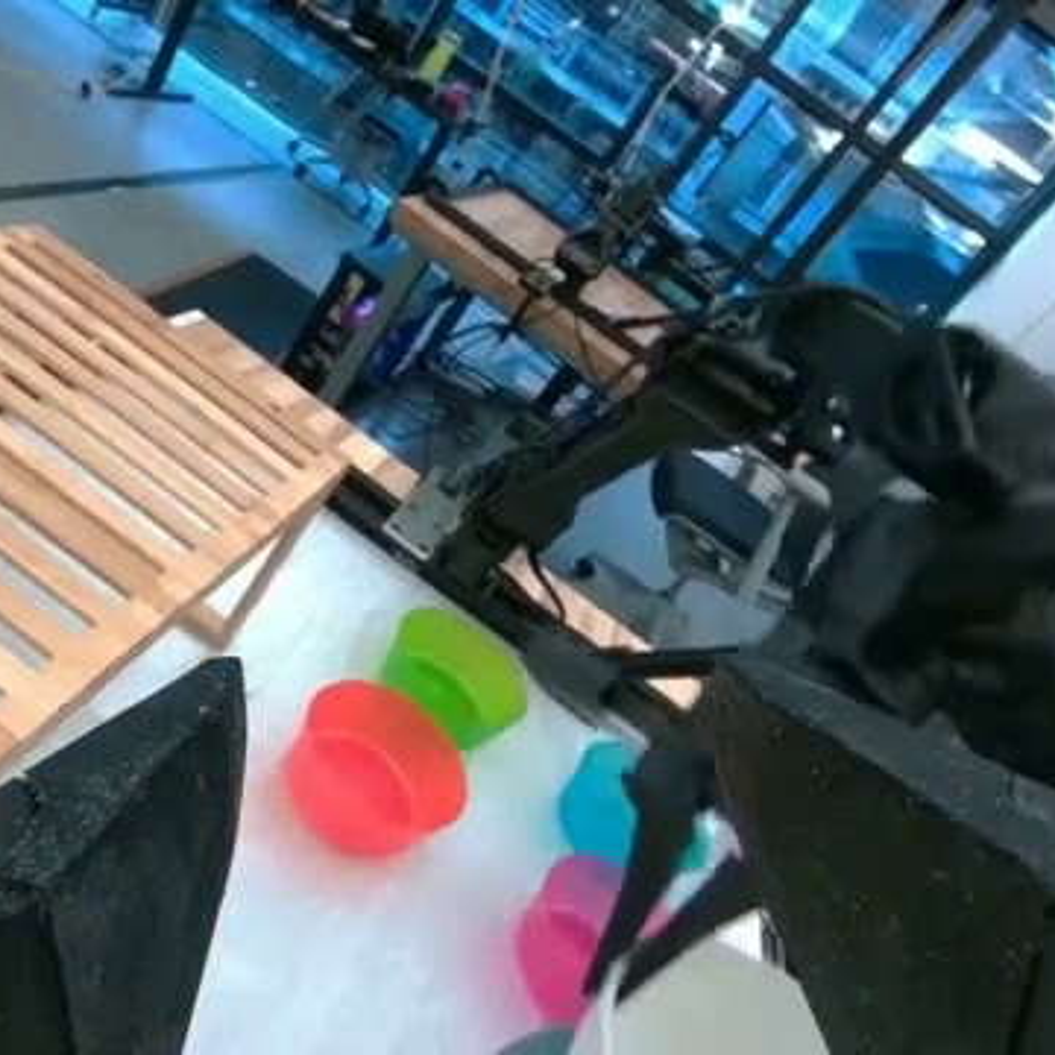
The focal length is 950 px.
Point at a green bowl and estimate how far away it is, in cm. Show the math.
Pixel: (449, 663)
Edges: (400, 627), (511, 722)
Apparent size = √((511 - 400)² + (722 - 627)²) = 146 px
Physical size ≈ 11.3 cm
Distance = focal length · physical size / apparent size = 950 · 11.3 / 146 = 73.5 cm
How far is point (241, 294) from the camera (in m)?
3.418
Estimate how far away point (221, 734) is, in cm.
9.2
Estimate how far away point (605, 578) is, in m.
3.208
